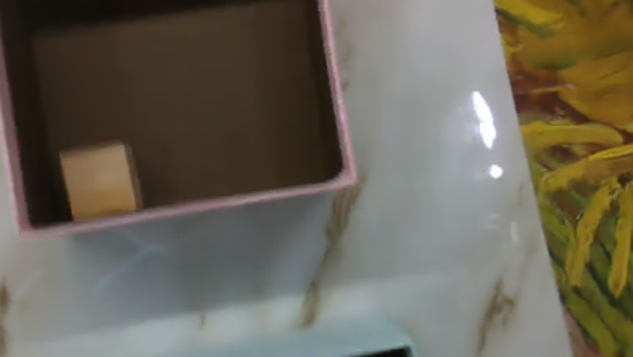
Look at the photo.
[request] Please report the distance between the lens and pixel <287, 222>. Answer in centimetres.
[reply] Approximately 37.1 cm.
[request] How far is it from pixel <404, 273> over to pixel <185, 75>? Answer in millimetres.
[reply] 152 mm or so.
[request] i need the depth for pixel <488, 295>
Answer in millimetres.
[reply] Depth: 382 mm.
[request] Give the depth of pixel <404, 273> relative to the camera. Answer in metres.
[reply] Looks like 0.377 m.
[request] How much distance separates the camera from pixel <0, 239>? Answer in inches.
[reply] The camera is 13.9 in from pixel <0, 239>.
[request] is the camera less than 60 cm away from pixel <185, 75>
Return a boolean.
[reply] true
